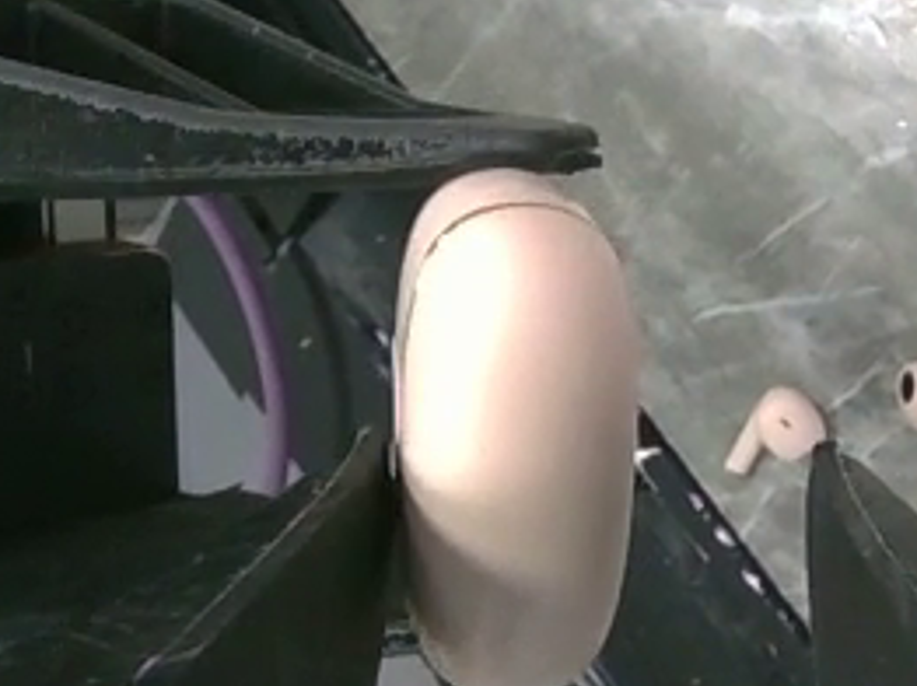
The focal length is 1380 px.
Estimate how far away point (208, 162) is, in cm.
15.0
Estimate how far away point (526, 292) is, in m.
0.131
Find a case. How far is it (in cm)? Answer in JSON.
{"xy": [516, 425], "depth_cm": 13.1}
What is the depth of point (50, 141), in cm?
14.6
